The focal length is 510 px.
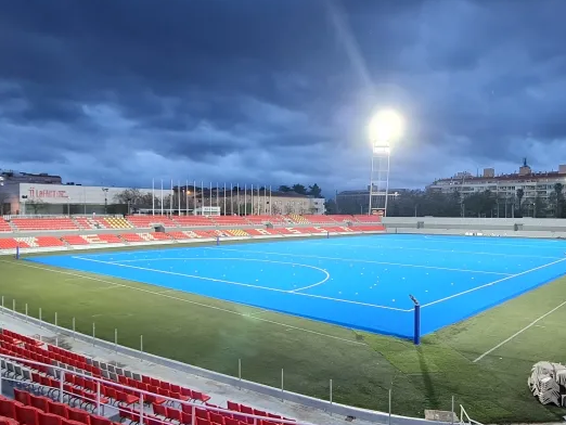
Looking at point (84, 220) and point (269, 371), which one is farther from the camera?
point (84, 220)

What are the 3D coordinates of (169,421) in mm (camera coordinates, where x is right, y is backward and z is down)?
(-1956, -9080, 3683)

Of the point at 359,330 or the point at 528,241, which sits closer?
the point at 359,330

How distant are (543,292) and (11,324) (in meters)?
29.0

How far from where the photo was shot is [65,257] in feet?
160

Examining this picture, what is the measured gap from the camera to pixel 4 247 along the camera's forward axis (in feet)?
169

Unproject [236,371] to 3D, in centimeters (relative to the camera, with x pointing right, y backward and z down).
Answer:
(-142, -1649, 513)

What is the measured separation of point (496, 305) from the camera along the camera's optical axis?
27.1 m

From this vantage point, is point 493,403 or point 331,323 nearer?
point 493,403

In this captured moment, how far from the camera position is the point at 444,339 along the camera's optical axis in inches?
804

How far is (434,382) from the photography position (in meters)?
15.6

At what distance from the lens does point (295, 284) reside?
111ft

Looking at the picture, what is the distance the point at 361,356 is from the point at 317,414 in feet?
18.0

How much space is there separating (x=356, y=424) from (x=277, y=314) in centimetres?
1265

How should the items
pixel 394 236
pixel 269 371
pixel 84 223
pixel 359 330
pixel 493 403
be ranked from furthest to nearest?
pixel 394 236 > pixel 84 223 > pixel 359 330 > pixel 269 371 > pixel 493 403

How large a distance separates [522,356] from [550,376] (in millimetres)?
4424

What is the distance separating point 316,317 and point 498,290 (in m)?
14.1

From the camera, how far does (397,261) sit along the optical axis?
45661 mm

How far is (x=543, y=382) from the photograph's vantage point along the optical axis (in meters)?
13.7

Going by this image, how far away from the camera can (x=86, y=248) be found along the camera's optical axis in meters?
54.3

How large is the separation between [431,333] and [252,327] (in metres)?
7.76

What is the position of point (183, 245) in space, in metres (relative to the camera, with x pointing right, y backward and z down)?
(-10.98, -58.76, 3.79)

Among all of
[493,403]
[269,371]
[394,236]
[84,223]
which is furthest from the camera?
[394,236]
